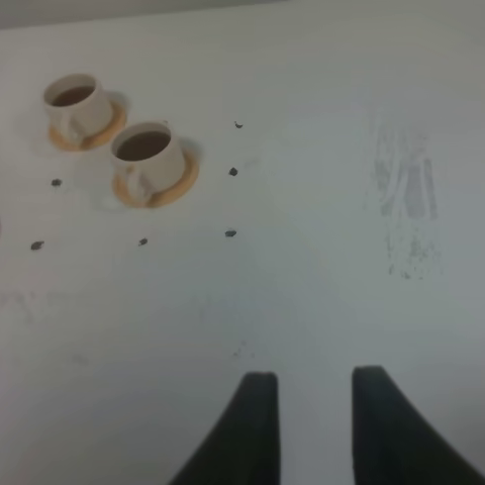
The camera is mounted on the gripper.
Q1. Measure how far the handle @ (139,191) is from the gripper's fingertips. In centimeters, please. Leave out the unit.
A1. 40.6

